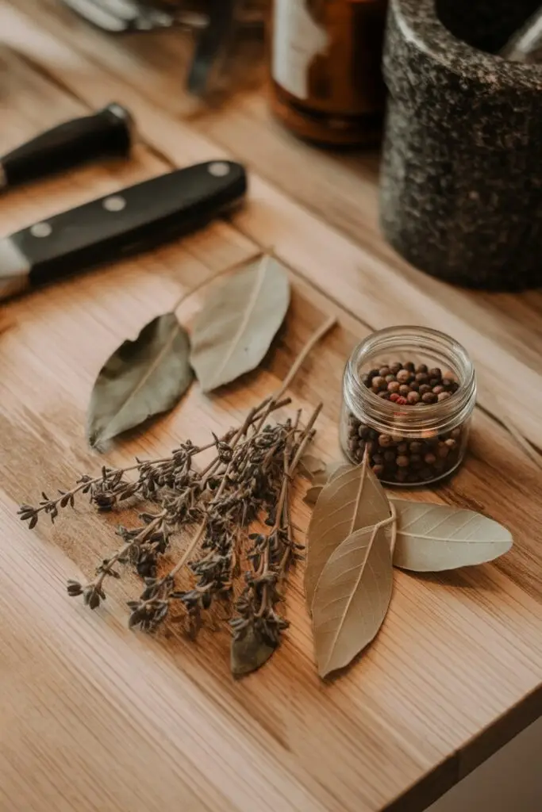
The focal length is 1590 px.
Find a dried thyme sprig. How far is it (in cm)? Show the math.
Location: (147, 478)
Opposite edges: (23, 519), (289, 403)
Apparent size = √((289 - 23)² + (519 - 403)²) = 290 px
Real size ≈ 10.2 cm
Depth = focal length · real size / apparent size = 1590 · 10.2 / 290 = 55.9 cm
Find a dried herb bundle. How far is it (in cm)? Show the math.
Location: (209, 523)
Opposite edges: (128, 621), (333, 319)
Apparent size = √((333 - 128)² + (621 - 319)²) = 365 px
Real size ≈ 12.7 cm
Depth = focal length · real size / apparent size = 1590 · 12.7 / 365 = 55.3 cm
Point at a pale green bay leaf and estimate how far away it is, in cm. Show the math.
Location: (351, 599)
Opposite edges: (324, 676), (375, 526)
Apparent size = √((375 - 324)² + (676 - 526)²) = 158 px
Real size ≈ 5.4 cm
Depth = focal length · real size / apparent size = 1590 · 5.4 / 158 = 54.3 cm
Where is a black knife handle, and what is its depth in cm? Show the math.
Location: (130, 219)
Opposite edges: (26, 258), (245, 175)
Apparent size = √((245 - 26)² + (258 - 175)²) = 234 px
Real size ≈ 9.7 cm
Depth = focal length · real size / apparent size = 1590 · 9.7 / 234 = 65.9 cm
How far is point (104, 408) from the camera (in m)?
0.593
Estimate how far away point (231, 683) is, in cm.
52.3
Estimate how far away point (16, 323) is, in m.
0.631
